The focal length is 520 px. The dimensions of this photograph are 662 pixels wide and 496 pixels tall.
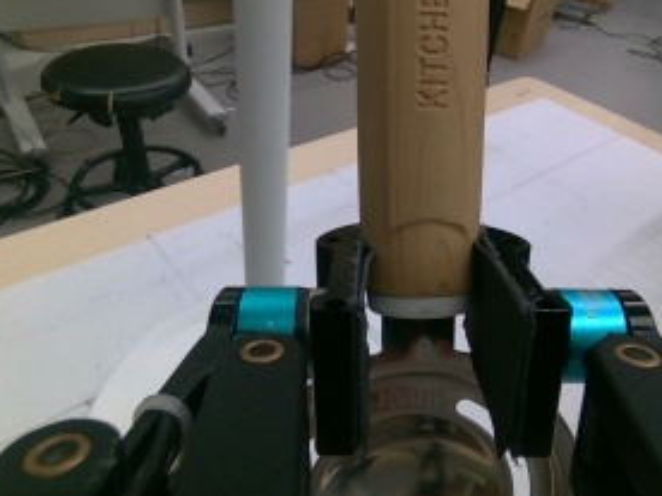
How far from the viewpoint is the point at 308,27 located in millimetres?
2273

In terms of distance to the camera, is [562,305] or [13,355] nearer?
[562,305]

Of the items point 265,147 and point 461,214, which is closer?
point 461,214

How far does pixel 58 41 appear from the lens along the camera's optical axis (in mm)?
2289

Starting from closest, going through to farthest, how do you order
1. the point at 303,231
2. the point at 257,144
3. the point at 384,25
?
the point at 384,25
the point at 257,144
the point at 303,231

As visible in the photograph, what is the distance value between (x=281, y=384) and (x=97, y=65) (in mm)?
1309

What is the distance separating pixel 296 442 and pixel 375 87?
0.06 meters

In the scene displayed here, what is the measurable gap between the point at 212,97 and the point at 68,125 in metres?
0.53

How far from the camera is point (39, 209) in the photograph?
149.2 centimetres

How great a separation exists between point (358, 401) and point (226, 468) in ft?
0.10

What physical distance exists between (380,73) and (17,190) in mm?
1700

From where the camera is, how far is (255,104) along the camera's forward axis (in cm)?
18.6

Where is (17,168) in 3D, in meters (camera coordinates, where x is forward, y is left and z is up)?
(1.602, 0.924, 0.236)

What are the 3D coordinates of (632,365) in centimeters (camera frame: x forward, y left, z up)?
(6.4, -3.9, -1.5)

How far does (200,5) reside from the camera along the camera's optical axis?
2584 mm

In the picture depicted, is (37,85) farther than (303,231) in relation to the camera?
Yes

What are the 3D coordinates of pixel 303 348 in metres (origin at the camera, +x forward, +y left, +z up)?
(0.070, 0.004, -0.013)

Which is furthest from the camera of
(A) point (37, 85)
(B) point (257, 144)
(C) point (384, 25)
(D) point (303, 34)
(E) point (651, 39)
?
(E) point (651, 39)

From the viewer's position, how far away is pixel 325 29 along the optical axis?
232.6cm

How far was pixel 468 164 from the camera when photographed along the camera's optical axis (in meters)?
0.09

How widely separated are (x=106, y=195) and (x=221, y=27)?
158.2cm

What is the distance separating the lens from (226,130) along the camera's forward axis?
188.5 centimetres

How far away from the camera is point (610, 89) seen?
2.49 metres
